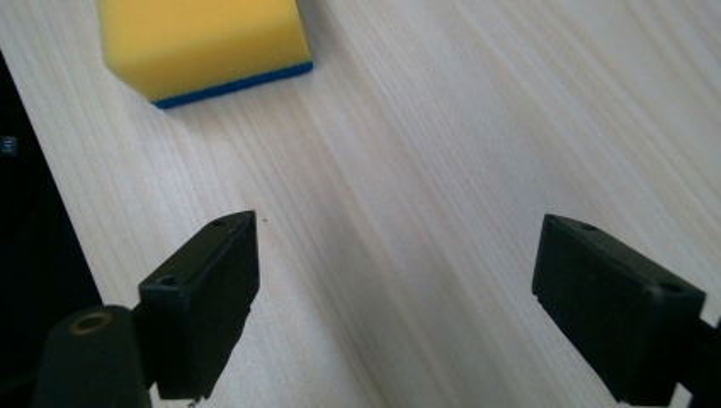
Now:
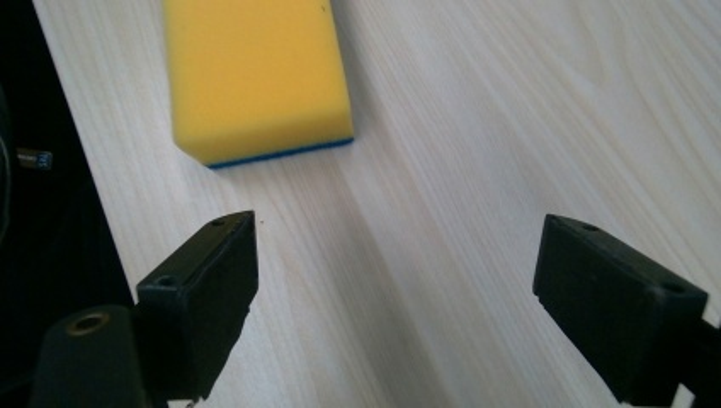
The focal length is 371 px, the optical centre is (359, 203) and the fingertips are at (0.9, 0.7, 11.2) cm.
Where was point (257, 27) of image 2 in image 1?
out of view
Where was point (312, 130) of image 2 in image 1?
[262, 50]
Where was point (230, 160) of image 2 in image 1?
[178, 95]
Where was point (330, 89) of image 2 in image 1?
out of view
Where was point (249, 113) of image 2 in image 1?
[187, 29]
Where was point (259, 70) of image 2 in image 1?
out of view
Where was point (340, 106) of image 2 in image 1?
[286, 13]
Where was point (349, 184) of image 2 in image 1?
[318, 126]
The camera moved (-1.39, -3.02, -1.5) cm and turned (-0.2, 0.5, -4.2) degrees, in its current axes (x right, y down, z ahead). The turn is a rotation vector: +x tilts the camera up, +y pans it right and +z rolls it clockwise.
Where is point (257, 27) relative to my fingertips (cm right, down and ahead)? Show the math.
In image 1: out of view, so can't triangulate
Depth by eye ≈ 14.7 cm
Right of the camera = (x - centre x) * depth / focal length = (257 - 359) * 14.7 / 371 = -4.0 cm
Down from the camera = (y - centre y) * depth / focal length = (27 - 203) * 14.7 / 371 = -7.0 cm
Offset = (right, down, depth) - fingertips = (-4.0, -7.0, 14.7) - (0.9, 0.7, 11.2) = (-4.9, -7.7, 3.5) cm
Would the fingertips close on that exact spot? no
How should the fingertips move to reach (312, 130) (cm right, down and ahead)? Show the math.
In image 1: (262, 50)
Lens distortion: small
With the camera's turn undone = (262, 50) rotated by (0.2, -0.5, 4.2) degrees = (270, 41)
Parallax in y = 41 - 130 = -89 px
Pixels from centre = 41 - 203 = -162 px
Depth = (focal length * move down - pixels from centre * move ahead) / parallax = (371 * (-3.02) - (-162) * (-1.5)) / (-89) = (-1120.42 - 243) / (-89) = -1363.42 / (-89) = 15.3 cm
Right of the camera = (x - centre x) * depth / focal length = (312 - 359) * 15.3 / 371 = -1.9 cm
Down from the camera = (y - centre y) * depth / focal length = (130 - 203) * 15.3 / 371 = -3.0 cm
Offset = (right, down, depth) - fingertips = (-1.9, -3.0, 15.3) - (0.9, 0.7, 11.2) = (-2.8, -3.7, 4.1) cm
Would the fingertips close on that exact spot? no
